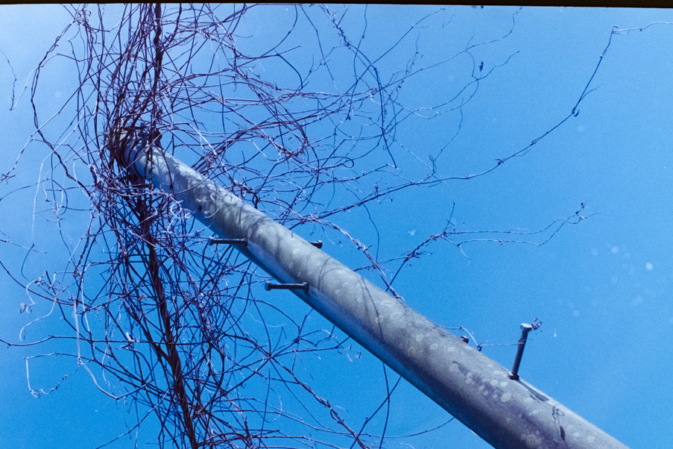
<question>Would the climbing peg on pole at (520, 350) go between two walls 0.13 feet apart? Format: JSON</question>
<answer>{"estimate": true}</answer>
